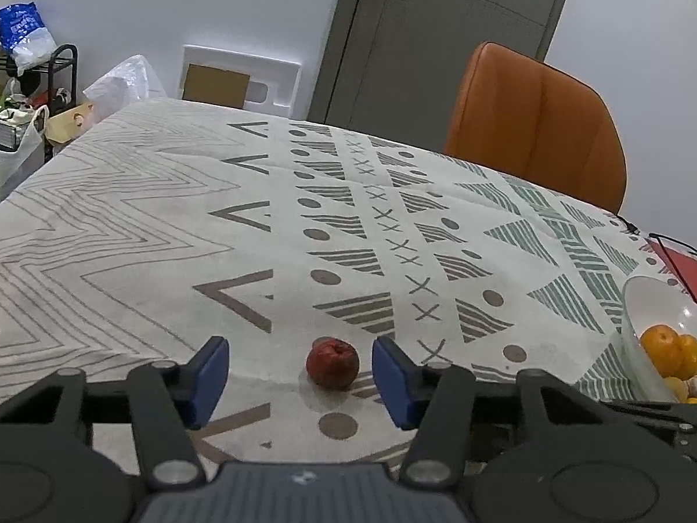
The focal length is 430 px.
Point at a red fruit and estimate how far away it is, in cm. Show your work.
Pixel: (331, 359)
Opposite edges: (307, 355), (358, 373)
Apparent size = sqrt((358 - 307)^2 + (373 - 355)^2) = 54 px
Physical size ≈ 2.6 cm
Depth = focal length * physical size / apparent size = 430 * 2.6 / 54 = 20.7 cm
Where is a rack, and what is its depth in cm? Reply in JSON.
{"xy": [63, 61], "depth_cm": 143.6}
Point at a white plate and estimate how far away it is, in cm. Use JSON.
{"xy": [650, 302], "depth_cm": 29.6}
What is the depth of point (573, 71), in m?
1.321
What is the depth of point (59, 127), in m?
1.395
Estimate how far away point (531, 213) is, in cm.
42.4
